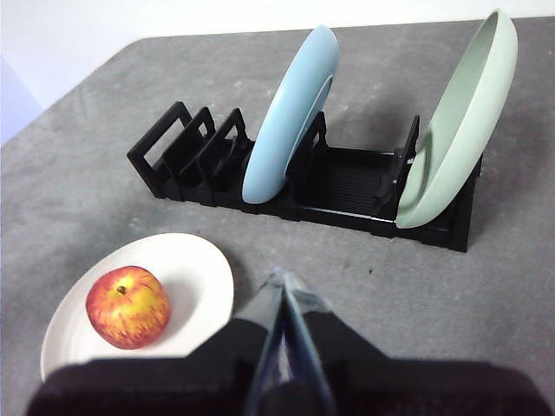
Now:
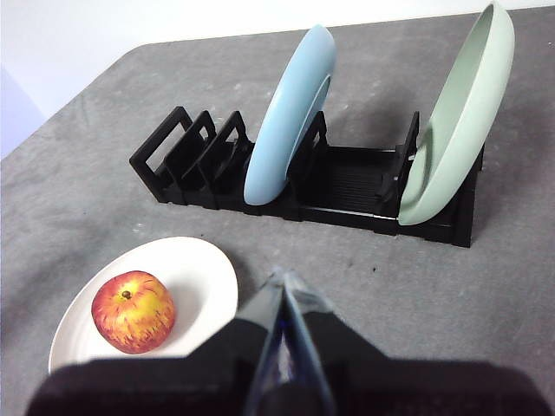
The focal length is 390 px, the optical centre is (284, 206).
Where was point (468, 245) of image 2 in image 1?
[465, 250]
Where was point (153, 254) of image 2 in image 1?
[148, 250]
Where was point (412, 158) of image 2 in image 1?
[411, 161]
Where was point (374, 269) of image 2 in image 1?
[370, 271]
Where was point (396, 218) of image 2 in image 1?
[394, 221]
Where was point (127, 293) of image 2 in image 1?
[122, 288]
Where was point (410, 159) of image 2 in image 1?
[409, 163]
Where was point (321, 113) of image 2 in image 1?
[321, 113]
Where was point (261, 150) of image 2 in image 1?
[261, 148]
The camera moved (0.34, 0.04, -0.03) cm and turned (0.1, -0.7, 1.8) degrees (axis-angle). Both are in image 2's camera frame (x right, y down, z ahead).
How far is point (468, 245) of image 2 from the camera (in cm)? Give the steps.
In image 1: (465, 250)
Lens distortion: small
With the camera's turn undone = (465, 250) rotated by (-0.1, 0.7, -1.8) degrees = (472, 245)
Parallax in x = 472 − 468 = 4 px, too small to triangulate
Depth ≈ 37.0 cm
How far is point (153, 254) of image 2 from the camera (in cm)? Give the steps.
In image 1: (148, 250)
Lens distortion: small
With the camera's turn undone = (148, 250) rotated by (-0.1, 0.7, -1.8) degrees = (155, 255)
Parallax in x = 155 − 153 = 2 px, too small to triangulate
Depth ≈ 45.5 cm
